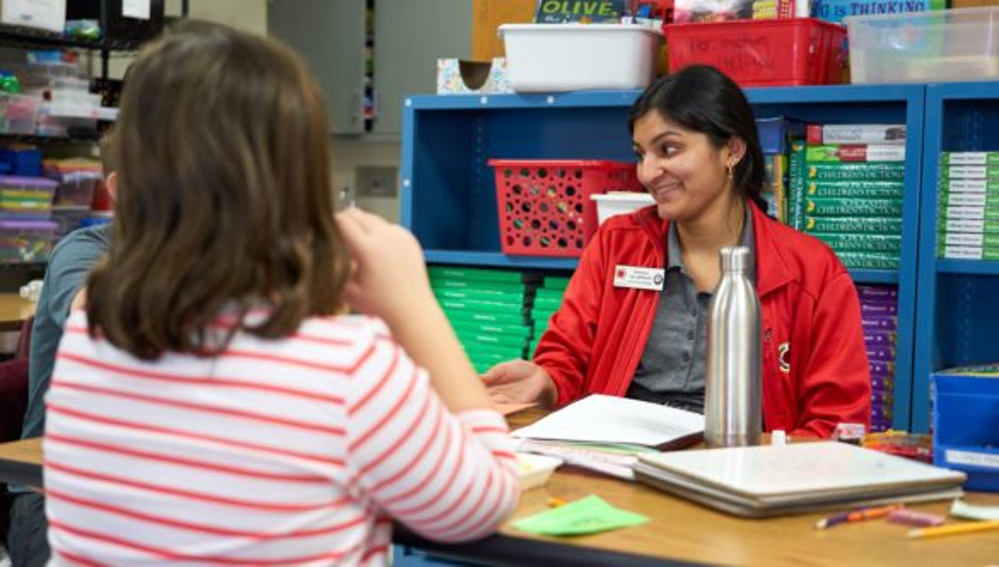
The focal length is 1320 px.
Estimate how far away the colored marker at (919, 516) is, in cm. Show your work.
Edge pixels: (890, 513), (943, 524)
True size across the view ≈ 5.7 cm
Size in the image = √((943 − 890)² + (524 − 513)²) = 54 px
Distance from the camera = focal length × true size / size in the image = 1320 × 5.7 / 54 = 139.3 cm
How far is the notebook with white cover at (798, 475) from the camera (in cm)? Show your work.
Edge pixels: (661, 490), (952, 469)
True size across the view ≈ 32.4 cm
Size in the image = √((952 − 661)² + (490 − 469)²) = 292 px
Distance from the camera = focal length × true size / size in the image = 1320 × 32.4 / 292 = 146.5 cm
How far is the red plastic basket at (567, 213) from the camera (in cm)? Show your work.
Edge pixels: (494, 188), (641, 189)
True size across the view ≈ 37.1 cm
Size in the image = √((641 − 494)² + (189 − 188)²) = 147 px
Distance from the camera = focal length × true size / size in the image = 1320 × 37.1 / 147 = 333.1 cm
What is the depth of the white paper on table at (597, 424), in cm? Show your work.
Edge pixels: (530, 424), (701, 436)
True size across the view ≈ 23.9 cm
Size in the image = √((701 − 530)² + (436 − 424)²) = 171 px
Distance from the camera = focal length × true size / size in the image = 1320 × 23.9 / 171 = 184.5 cm
